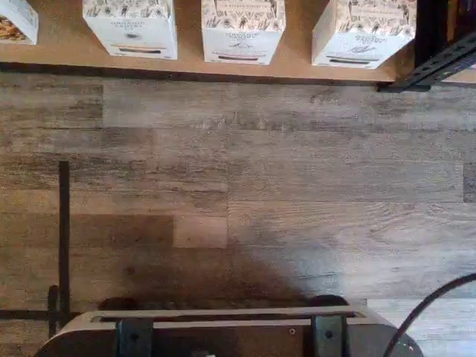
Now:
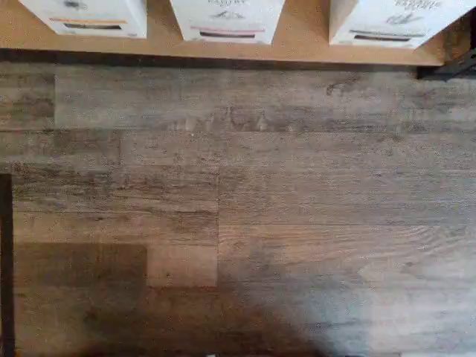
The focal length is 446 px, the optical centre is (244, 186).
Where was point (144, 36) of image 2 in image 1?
[176, 58]
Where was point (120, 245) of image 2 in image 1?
[152, 216]
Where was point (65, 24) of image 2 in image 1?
[120, 49]
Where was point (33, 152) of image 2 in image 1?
[86, 145]
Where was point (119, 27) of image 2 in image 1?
[159, 52]
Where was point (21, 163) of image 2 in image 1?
[77, 153]
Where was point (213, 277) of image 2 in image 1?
[224, 241]
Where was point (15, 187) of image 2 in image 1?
[72, 171]
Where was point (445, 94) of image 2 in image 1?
[398, 103]
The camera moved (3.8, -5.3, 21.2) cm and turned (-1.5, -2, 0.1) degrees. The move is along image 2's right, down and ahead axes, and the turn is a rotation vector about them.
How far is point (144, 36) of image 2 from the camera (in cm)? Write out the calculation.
Match in image 1: (176, 58)
Lens distortion: small
With the camera's turn undone = (176, 58) rotated by (1.5, 2, -0.1) degrees = (191, 46)
Shift in x = 191 − 144 = 47 px
Pixels from centre = 191 − 244 = -53 px
Depth = (focal length × move right − pixels from centre × move ahead) ÷ shift = (446 × 3.8 − (-53) × 21.2) ÷ 47 = (1694.8 − (-1123.6)) ÷ 47 = 2818.4 ÷ 47 = 60.0 cm
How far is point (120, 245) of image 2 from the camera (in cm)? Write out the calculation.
Match in image 1: (152, 216)
Lens distortion: small
With the camera's turn undone = (152, 216) rotated by (1.5, 2, -0.1) degrees = (168, 204)
Shift in x = 168 − 120 = 48 px
Pixels from centre = 168 − 244 = -76 px
Depth = (focal length × move right − pixels from centre × move ahead) ÷ shift = (446 × 3.8 − (-76) × 21.2) ÷ 48 = (1694.8 − (-1611.2)) ÷ 48 = 3306 ÷ 48 = 68.9 cm
